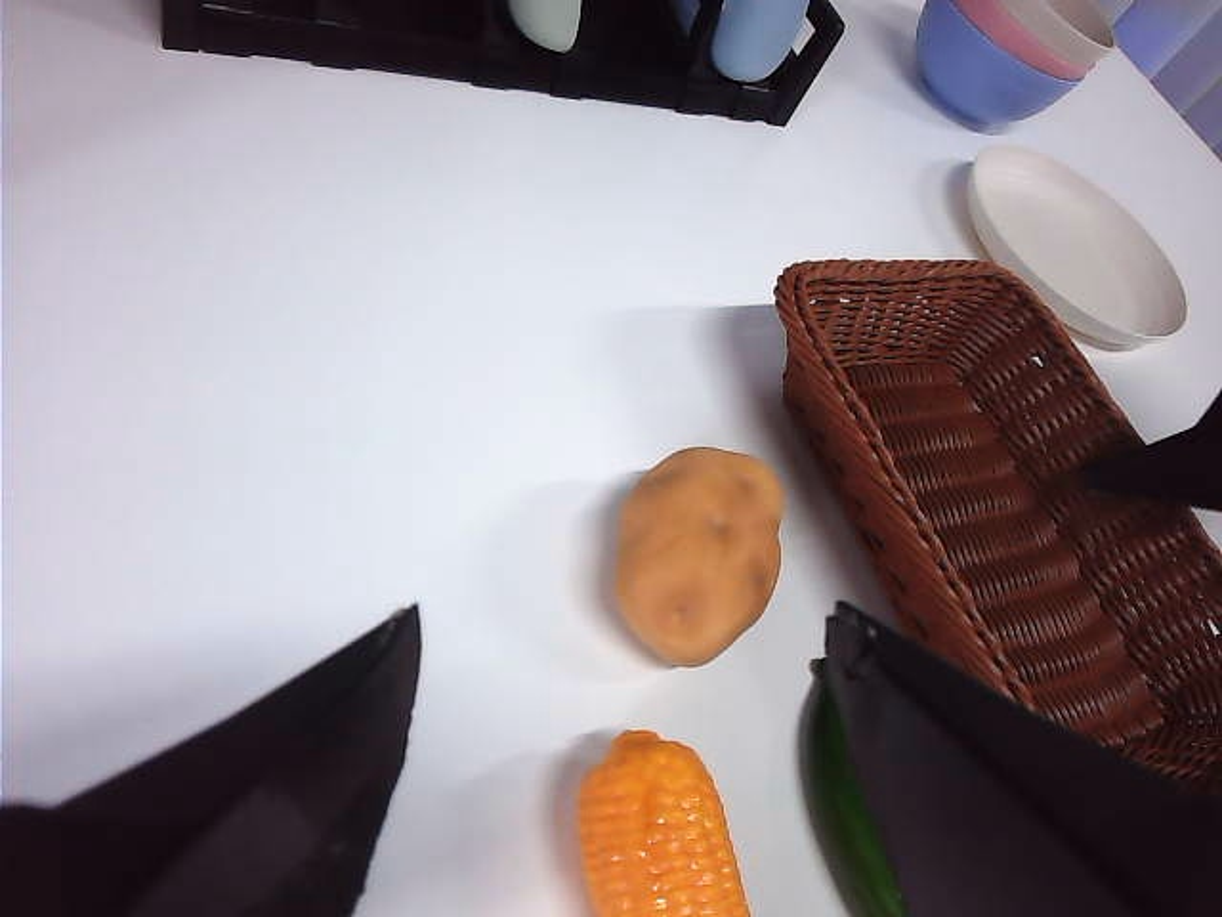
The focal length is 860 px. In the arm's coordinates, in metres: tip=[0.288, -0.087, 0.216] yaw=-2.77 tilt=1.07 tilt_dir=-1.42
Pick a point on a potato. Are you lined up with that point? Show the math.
Potato: at (697, 564)
Going straight down, the gripper lands at: (407, 900)
Gap right in the picture ≈ 0.080 m
Gap up in the picture ≈ 0.105 m
Picture right, in the arm's axes = (cos(yaw), sin(yaw)) = (cos(-2.77), sin(-2.77)) = (-0.932, -0.363)
Picture up, in the arm's axes = (-sin(yaw), cos(yaw)) = (0.363, -0.932)
Move = gap right · picture right + gap up · picture up = 0.080 · (-0.932, -0.363) + 0.105 · (0.363, -0.932) = (-0.036, -0.127) m
New position = tip + move = (0.288, -0.087) + (-0.036, -0.127) = (0.252, -0.214) m
Distance to move = √((-0.036)² + (-0.127)²) = 0.132 m
Lined up (within 0.02 m)? 0.132 ≥ 0.02, so no
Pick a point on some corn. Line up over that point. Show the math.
Corn: at (652, 820)
Going straight down, the gripper lands at: (407, 900)
Gap right in the picture ≈ 0.061 m
Gap up in the picture ≈ 0.015 m
Picture right, in the arm's axes = (cos(yaw), sin(yaw)) = (cos(-2.77), sin(-2.77)) = (-0.932, -0.363)
Picture up, in the arm's axes = (-sin(yaw), cos(yaw)) = (0.363, -0.932)
Move = gap right · picture right + gap up · picture up = 0.061 · (-0.932, -0.363) + 0.015 · (0.363, -0.932) = (-0.051, -0.036) m
New position = tip + move = (0.288, -0.087) + (-0.051, -0.036) = (0.237, -0.123) m
Distance to move = √((-0.051)² + (-0.036)²) = 0.062 m
Lined up to begin with (within 0.02 m)? 0.062 ≥ 0.02, so no
